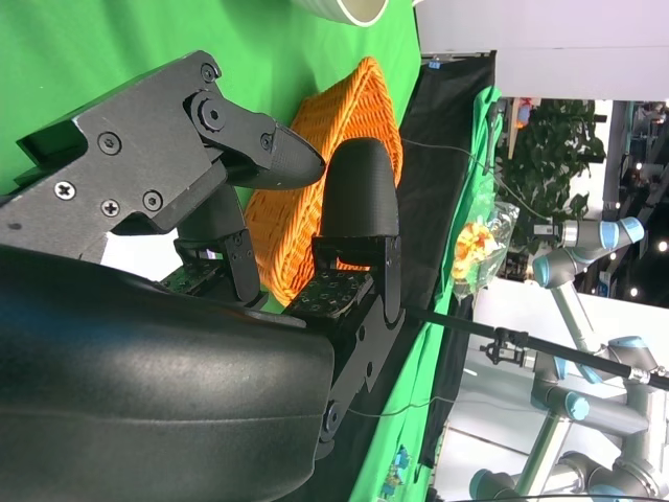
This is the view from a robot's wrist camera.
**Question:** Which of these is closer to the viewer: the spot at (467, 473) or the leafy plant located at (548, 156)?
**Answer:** The spot at (467, 473).

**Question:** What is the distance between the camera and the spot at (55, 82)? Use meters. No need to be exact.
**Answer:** ~0.24 m.

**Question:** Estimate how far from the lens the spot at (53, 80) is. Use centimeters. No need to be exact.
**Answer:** ~24 cm.

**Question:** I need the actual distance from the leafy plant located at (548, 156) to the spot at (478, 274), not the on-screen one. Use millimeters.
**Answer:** ~3905 mm.

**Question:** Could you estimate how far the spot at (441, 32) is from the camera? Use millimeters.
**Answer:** ~2551 mm.

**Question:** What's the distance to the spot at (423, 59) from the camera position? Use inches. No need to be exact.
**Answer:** ~50 in.

